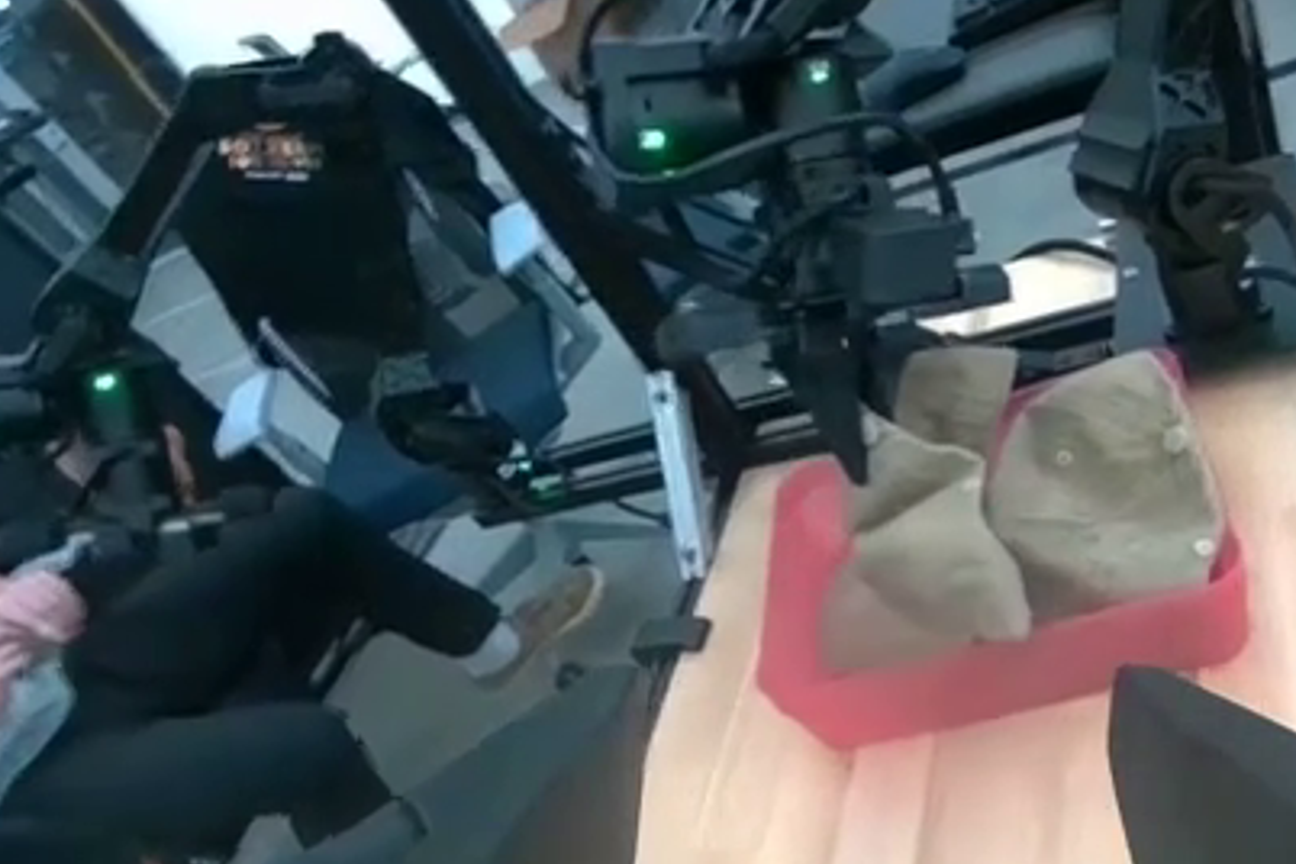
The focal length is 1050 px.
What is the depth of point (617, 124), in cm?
46.6
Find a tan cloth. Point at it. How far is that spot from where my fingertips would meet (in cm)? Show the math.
Where the fingertips would meet: at (889, 710), depth ≈ 10.9 cm
Tan cloth: at (1023, 540), depth ≈ 53.1 cm
Forward = object depth − fingertip depth = 53.1 − 10.9 = 42.2 cm
Right of the fingertips ≈ 10.9 cm
Down from the fingertips ≈ -1.5 cm
Distance = √(forward² + right² + down²) = √(42.2² + 10.9² + (-1.5)²) = 43.6 cm
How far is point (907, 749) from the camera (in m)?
0.578
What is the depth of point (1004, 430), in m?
0.595
